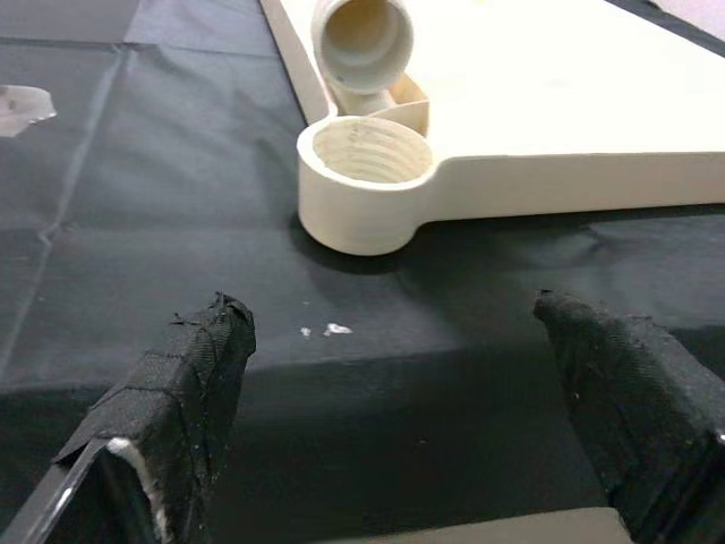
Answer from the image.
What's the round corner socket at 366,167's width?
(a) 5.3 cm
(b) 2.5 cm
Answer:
a
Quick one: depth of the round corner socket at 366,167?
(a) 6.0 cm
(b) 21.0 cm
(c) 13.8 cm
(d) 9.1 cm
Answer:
b
